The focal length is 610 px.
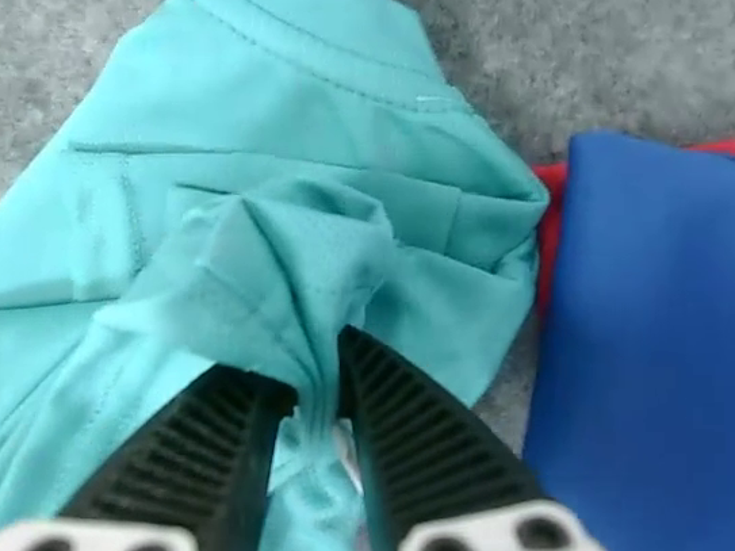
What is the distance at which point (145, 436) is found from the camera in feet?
0.310

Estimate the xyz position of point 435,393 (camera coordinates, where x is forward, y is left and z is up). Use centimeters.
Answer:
(10.7, -1.2, -2.0)

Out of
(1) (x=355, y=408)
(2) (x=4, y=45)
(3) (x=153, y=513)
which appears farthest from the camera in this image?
(2) (x=4, y=45)

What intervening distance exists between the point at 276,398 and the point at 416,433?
0.096 feet

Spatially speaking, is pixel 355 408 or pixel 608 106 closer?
pixel 355 408

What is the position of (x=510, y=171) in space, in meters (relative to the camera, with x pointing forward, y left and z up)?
(0.144, -0.034, 0.024)

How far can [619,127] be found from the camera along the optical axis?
0.506 feet

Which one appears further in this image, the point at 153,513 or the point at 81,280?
the point at 81,280

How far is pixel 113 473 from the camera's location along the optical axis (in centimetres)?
8.8

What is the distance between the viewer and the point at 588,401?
14.6 cm

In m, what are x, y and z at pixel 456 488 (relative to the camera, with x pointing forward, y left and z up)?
(0.088, -0.013, -0.030)

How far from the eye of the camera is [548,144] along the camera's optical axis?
15.6 centimetres

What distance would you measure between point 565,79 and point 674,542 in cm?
11.3

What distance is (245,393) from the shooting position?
0.108 meters

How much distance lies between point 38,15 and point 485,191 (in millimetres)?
134

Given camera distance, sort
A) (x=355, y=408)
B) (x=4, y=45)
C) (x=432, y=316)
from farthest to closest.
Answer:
1. (x=4, y=45)
2. (x=432, y=316)
3. (x=355, y=408)

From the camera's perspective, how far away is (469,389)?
145 millimetres

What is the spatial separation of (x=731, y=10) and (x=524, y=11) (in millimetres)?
48

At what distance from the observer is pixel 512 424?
0.167m

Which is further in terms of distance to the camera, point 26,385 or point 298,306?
point 26,385

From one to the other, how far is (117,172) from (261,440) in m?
0.087

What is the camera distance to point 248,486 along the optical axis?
9.5 cm

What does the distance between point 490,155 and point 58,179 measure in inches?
4.31
